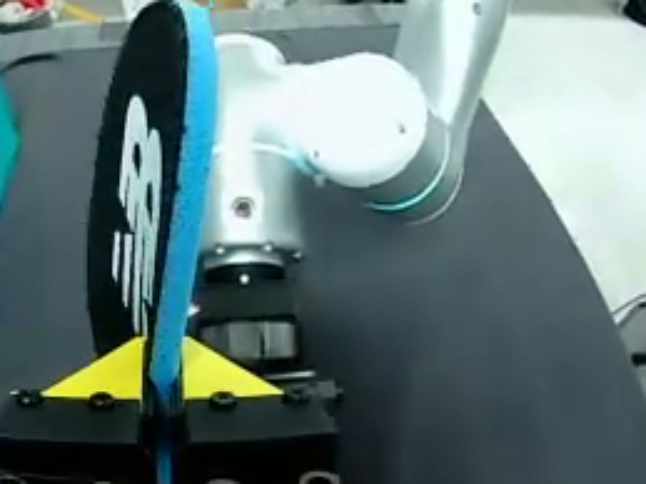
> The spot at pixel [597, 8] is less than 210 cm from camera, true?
No.
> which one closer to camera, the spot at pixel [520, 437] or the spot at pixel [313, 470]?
The spot at pixel [313, 470].
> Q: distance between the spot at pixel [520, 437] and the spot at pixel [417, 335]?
Around 14.2 cm.
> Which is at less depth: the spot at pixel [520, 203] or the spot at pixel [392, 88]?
The spot at pixel [392, 88].
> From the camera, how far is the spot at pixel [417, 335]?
Around 48.8 cm.
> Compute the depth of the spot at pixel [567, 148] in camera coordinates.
Around 200.8 cm.
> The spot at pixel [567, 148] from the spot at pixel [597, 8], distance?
Around 167.5 cm.
